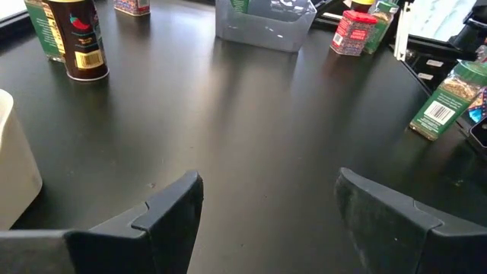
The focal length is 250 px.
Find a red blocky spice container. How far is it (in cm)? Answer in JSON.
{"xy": [358, 22], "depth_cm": 59.5}
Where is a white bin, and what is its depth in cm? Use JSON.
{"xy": [275, 33], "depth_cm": 55.7}
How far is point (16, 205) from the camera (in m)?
0.202
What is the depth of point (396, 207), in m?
0.070
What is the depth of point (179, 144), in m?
0.310
